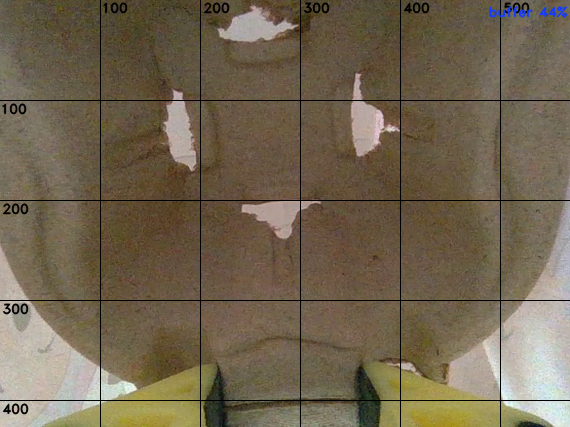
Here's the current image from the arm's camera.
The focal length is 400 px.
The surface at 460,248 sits 8.9 cm from the camera.
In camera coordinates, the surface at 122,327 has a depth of 8.7 cm.
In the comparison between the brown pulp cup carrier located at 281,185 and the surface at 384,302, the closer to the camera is the surface at 384,302.
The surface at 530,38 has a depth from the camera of 7.0 cm.
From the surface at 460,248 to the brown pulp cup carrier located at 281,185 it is 5.4 cm.
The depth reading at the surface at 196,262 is 10.4 cm.
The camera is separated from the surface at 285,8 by 10.5 cm.
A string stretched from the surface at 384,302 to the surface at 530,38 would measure 6.0 cm.
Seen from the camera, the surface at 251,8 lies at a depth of 10.4 cm.
